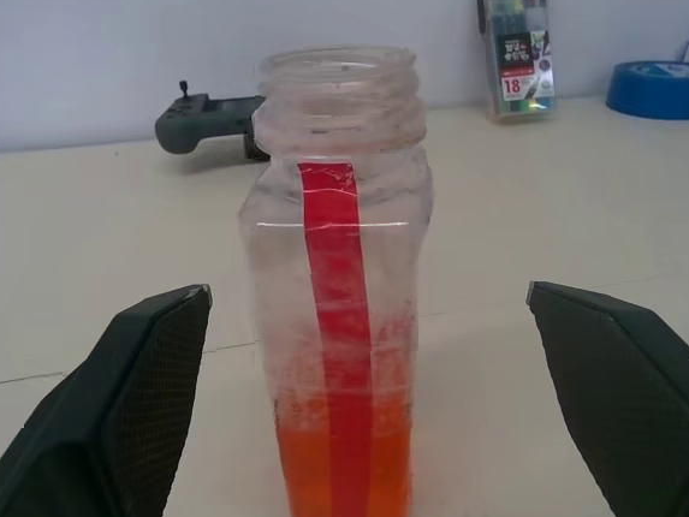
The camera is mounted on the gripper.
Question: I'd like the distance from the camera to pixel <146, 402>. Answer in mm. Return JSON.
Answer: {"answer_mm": 67}

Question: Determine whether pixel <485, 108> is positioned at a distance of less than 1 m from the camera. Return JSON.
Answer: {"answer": true}

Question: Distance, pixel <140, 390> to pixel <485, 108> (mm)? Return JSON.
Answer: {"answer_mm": 617}

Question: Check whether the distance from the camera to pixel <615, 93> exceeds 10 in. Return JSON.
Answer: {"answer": true}

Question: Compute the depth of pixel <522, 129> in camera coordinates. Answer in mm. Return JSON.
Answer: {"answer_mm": 542}

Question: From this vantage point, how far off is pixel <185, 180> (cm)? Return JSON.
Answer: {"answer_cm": 44.5}

